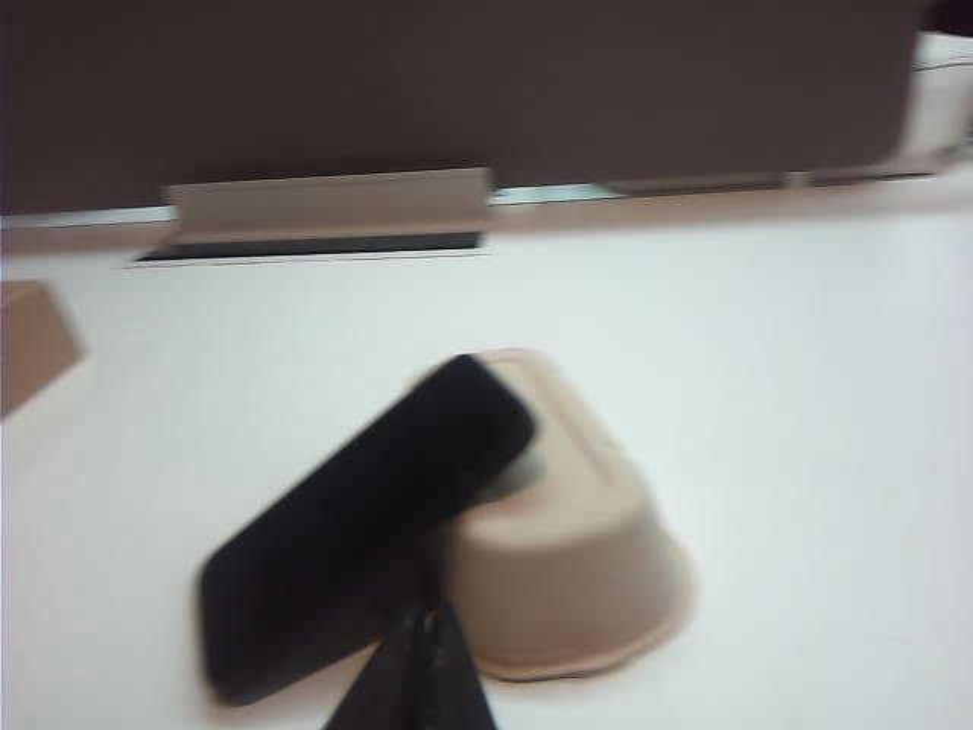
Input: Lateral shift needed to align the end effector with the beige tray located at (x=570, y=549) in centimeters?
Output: Something like 3.5 cm to the right.
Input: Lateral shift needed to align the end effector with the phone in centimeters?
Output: Something like 4.9 cm to the left.
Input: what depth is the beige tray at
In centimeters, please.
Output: I'd say 26.4 cm.
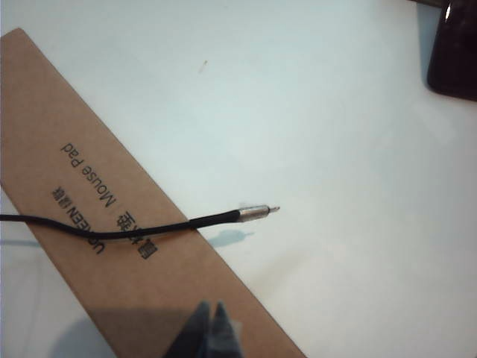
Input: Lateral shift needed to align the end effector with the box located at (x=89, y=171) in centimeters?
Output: Something like 8.0 cm to the left.
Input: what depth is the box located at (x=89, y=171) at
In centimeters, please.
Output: I'd say 19.4 cm.
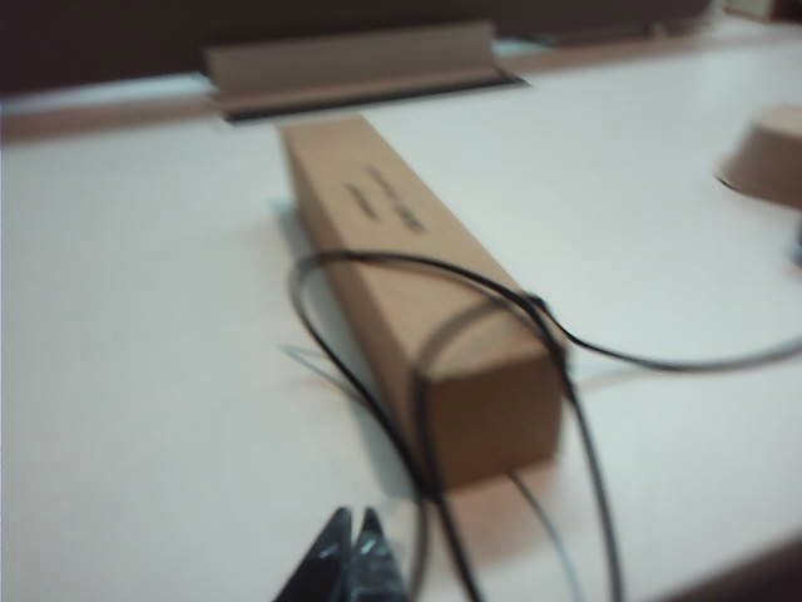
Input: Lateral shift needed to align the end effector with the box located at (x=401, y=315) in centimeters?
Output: Something like 0.3 cm to the right.
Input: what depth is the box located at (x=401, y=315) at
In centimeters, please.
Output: I'd say 24.4 cm.
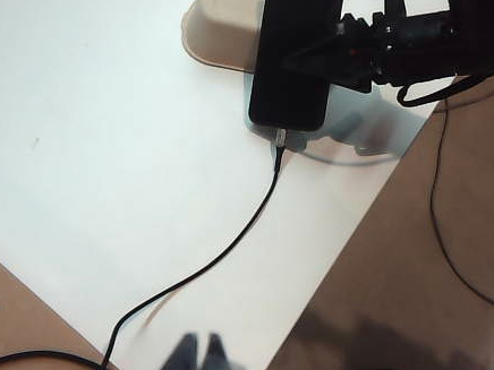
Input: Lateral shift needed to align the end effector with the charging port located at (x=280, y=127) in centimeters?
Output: Something like 3.4 cm to the right.
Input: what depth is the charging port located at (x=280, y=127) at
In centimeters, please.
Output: I'd say 52.1 cm.
